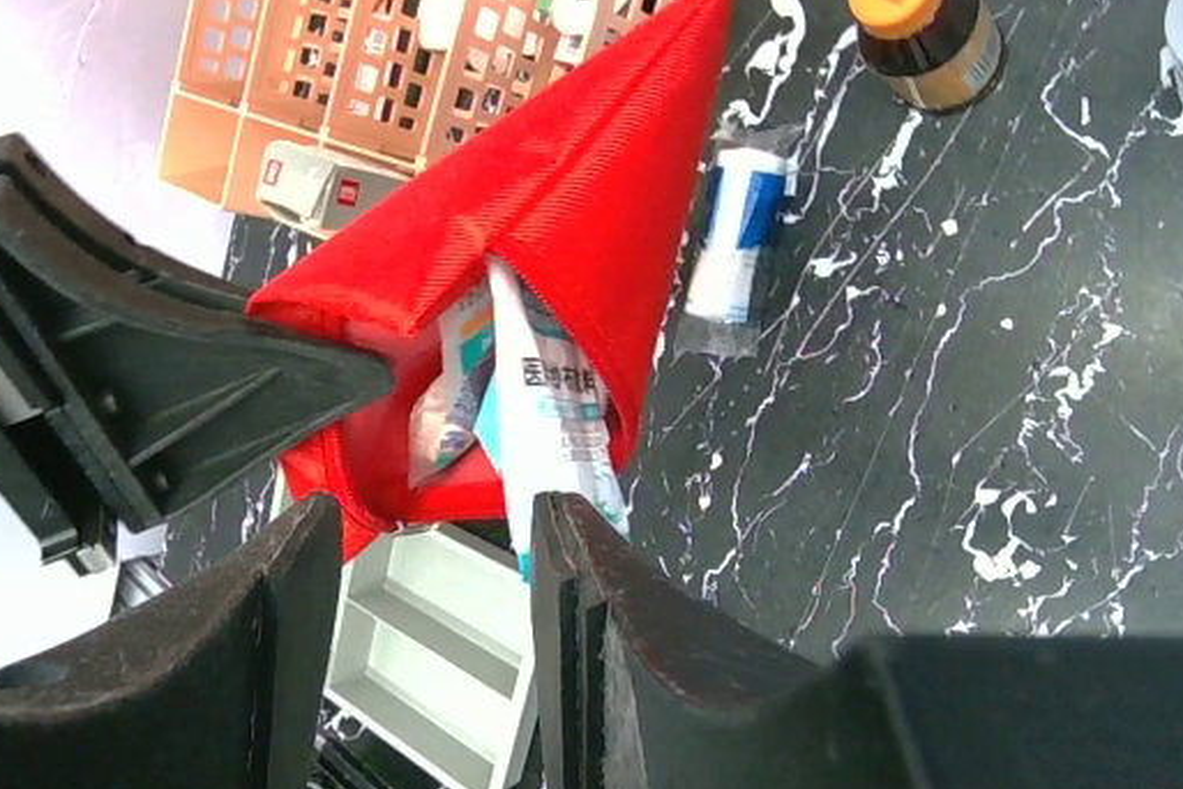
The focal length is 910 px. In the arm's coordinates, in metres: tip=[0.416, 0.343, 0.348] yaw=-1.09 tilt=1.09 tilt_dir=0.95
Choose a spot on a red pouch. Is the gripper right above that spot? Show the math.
Red pouch: at (570, 192)
Where the gripper would land: (934, 461)
Gap right in the picture ≈ -0.017 m
Gap up in the picture ≈ 0.069 m
Picture right, in the arm's axes = (cos(yaw), sin(yaw)) = (cos(-1.09), sin(-1.09)) = (0.462, -0.887)
Picture up, in the arm's axes = (-sin(yaw), cos(yaw)) = (0.887, 0.462)
Move = gap right × picture right + gap up × picture up = -0.017 × (0.462, -0.887) + 0.069 × (0.887, 0.462) = (0.053, 0.047) m
Goal = tip + move = (0.416, 0.343) + (0.053, 0.047) = (0.469, 0.390) m
Distance to move = √(0.053² + 0.047²) = 0.071 m
Lined up (within 0.02 m)? 0.071 ≥ 0.02, so no
